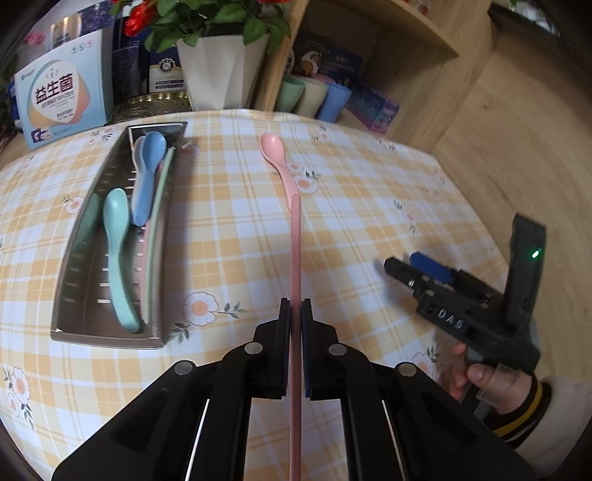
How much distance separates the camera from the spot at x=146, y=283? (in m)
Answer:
0.137 m.
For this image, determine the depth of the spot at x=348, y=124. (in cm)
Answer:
56.8 cm.
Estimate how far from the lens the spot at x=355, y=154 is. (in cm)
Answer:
40.4 cm.
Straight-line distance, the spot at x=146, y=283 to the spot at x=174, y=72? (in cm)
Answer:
60.6 cm.
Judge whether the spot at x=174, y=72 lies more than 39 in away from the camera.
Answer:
No.
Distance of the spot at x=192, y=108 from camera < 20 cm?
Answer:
No.
